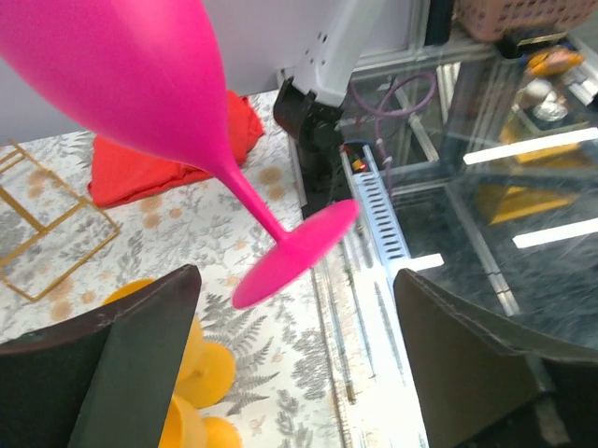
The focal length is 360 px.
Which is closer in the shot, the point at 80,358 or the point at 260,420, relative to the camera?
the point at 80,358

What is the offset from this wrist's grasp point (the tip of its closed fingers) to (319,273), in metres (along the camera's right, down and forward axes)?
(0.028, 0.041, 0.334)

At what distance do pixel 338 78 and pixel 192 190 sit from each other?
0.30m

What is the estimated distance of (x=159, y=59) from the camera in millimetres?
128

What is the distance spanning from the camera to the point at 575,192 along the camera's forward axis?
1.655 ft

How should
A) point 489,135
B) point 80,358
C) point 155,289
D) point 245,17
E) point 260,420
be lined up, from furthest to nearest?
1. point 245,17
2. point 489,135
3. point 260,420
4. point 155,289
5. point 80,358

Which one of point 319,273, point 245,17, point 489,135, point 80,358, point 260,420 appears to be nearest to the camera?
point 80,358

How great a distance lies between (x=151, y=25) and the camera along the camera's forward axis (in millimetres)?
124

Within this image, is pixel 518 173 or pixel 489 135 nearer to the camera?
pixel 518 173

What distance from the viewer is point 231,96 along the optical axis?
695 millimetres

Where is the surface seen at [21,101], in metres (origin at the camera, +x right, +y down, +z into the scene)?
(-0.574, -0.263, 0.737)

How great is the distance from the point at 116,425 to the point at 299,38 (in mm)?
788

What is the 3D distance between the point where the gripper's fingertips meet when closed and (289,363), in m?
0.30

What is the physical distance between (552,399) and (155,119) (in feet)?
0.47

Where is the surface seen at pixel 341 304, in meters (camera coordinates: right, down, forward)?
(0.050, 0.095, 0.455)

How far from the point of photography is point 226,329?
1.493 feet

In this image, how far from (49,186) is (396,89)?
675mm

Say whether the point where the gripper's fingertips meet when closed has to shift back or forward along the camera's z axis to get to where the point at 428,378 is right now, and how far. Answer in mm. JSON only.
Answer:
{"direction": "back", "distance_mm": 39}

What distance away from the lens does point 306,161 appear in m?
0.54

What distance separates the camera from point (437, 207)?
521mm

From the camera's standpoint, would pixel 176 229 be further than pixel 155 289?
Yes

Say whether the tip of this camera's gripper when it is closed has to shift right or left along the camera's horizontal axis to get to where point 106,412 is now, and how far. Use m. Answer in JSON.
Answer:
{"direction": "left", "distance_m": 0.040}

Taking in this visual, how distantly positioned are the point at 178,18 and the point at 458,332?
0.14 metres

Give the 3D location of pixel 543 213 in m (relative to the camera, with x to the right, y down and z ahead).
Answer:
(0.332, -0.022, 0.492)

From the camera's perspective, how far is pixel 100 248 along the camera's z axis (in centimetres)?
55.7

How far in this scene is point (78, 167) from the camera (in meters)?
0.68

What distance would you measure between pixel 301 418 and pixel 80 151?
2.121 feet
